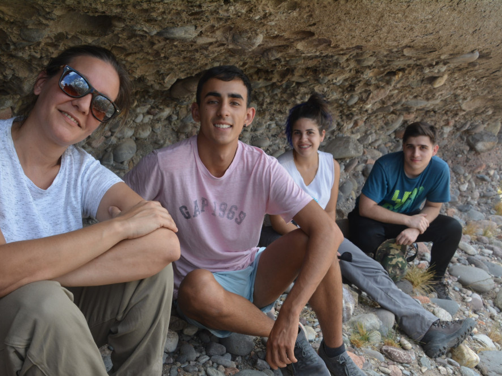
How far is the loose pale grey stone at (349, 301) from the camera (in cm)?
315.0
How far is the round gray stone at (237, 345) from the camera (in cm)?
250.4
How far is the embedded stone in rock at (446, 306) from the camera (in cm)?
364.6
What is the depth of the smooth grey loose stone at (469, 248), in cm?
485.0
